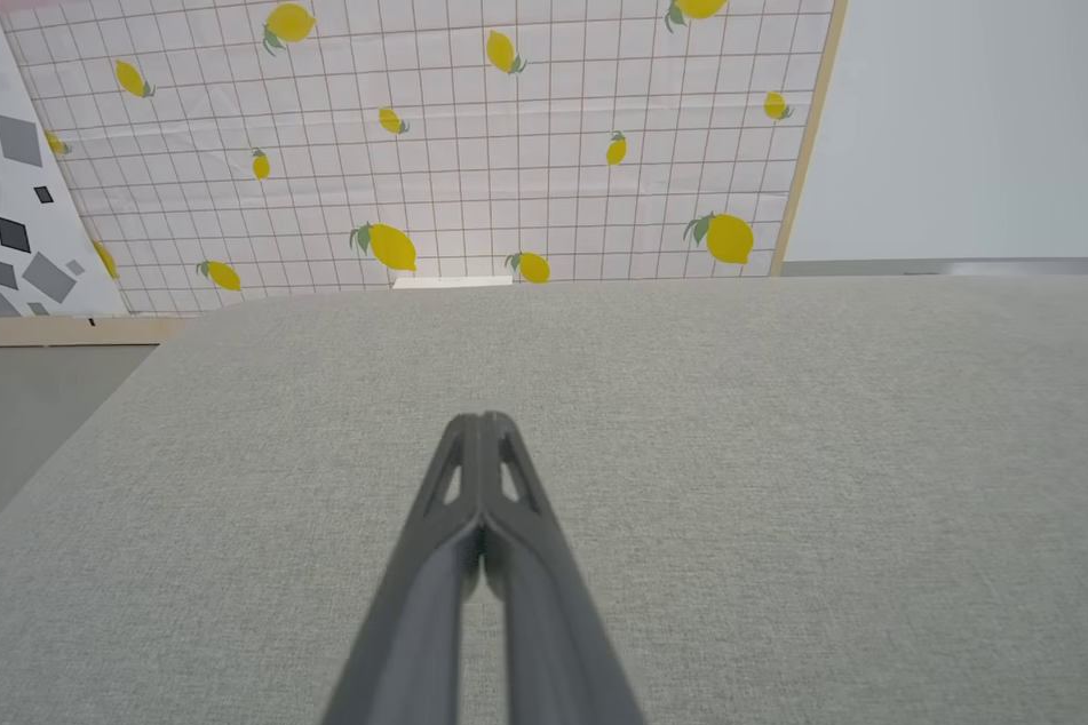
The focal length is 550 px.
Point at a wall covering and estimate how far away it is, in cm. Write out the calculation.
Pixel: (319, 144)
Endpoints: (58, 157), (796, 157)
Span in pixels = 796 - 58 = 738 px
Actual span ≈ 122.7 cm
Depth = focal length × actual span / span in pixels = 550 × 122.7 / 738 = 91.4 cm
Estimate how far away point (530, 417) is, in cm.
33.4
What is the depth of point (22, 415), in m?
1.038
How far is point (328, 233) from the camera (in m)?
0.990
